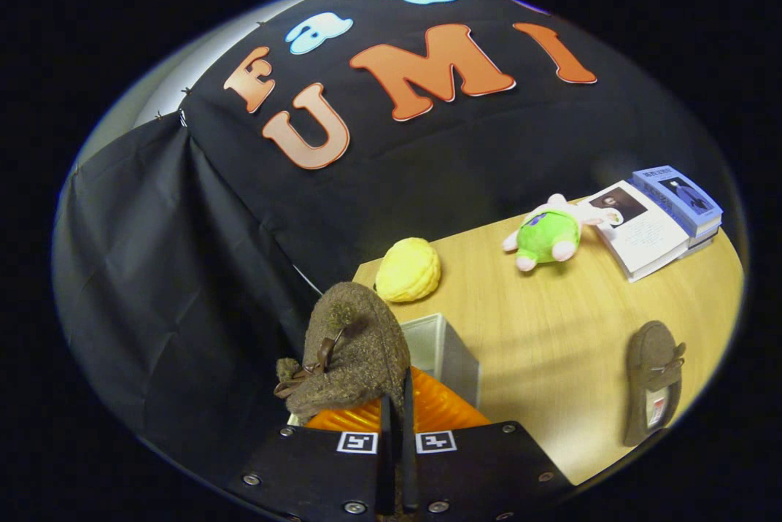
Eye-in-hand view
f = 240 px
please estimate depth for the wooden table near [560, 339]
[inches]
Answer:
Depth: 11.6 inches.
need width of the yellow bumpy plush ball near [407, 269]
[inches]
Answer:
That'd be about 5.7 inches.
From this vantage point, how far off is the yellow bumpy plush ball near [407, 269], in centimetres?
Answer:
It's 49.9 centimetres away.
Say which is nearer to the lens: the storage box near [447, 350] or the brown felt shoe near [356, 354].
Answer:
That's the brown felt shoe.
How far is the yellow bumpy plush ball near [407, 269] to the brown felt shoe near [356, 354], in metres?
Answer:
About 0.379 metres.
